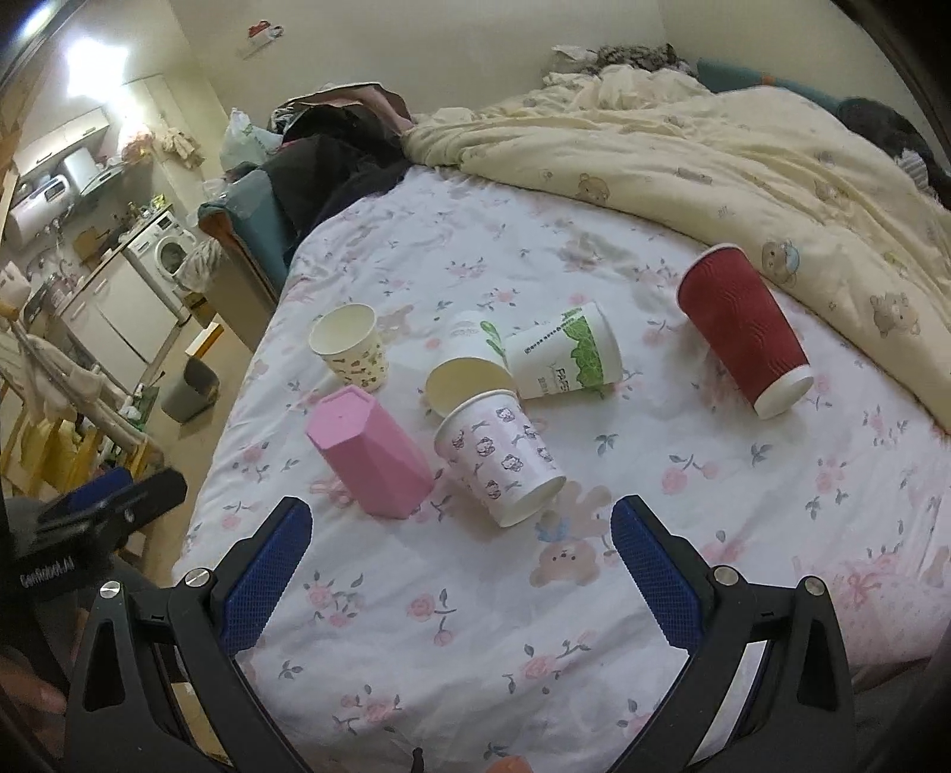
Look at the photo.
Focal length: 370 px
To place the pink cup at x=361, y=441 at the green-print cup at x=569, y=352, which direction across the image would it travel, left or right?
Right
Find the red ribbed cup at x=721, y=294 in the image. Is the pink cup at x=361, y=441 to the right or left of it?
Left
In this photo, which way must the red ribbed cup at x=721, y=294 travel vertically to reach the pink cup at x=361, y=441: up or down?
Down
Is the green-print cup at x=569, y=352 too wide for the fingers, given they open to 4.1 centimetres? True or false?
True
If the gripper fingers can only open to 7 centimetres, is the pink cup at x=361, y=441 too wide to fit between them? True or false?
False
